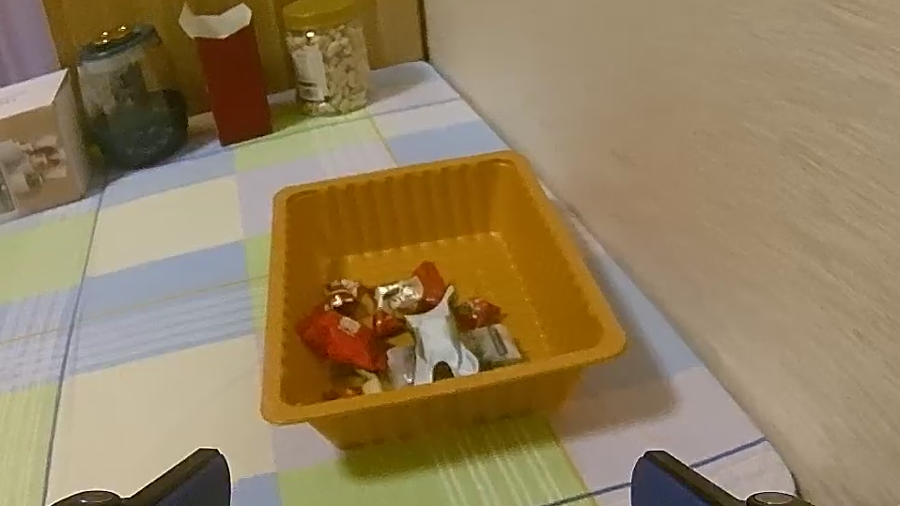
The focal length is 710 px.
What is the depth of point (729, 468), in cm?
38.7
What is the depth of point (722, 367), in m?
0.441
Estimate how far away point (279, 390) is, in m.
0.396
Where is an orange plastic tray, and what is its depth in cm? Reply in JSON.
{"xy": [477, 215], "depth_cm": 60.2}
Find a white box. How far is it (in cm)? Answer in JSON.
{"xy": [7, 156], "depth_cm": 70.8}
